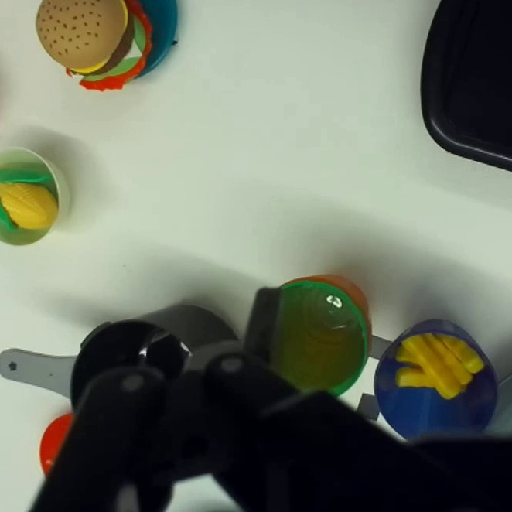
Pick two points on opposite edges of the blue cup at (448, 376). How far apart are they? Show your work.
Real size ≈ 8.4 cm
Edges: (374, 383), (495, 373)
Size in the image = √((495 − 374)² + (383 − 373)²) = 121 px
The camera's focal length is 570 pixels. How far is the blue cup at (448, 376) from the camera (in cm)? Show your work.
Distance = focal length × real size ÷ size in the image = 570 × 8.4 ÷ 121 = 39.6 cm
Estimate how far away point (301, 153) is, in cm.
43.7
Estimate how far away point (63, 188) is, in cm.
46.3
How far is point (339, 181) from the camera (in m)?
0.433
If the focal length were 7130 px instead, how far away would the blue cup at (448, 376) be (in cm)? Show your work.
Distance = focal length × real size ÷ size in the image = 7130 × 8.4 ÷ 121 = 495.0 cm
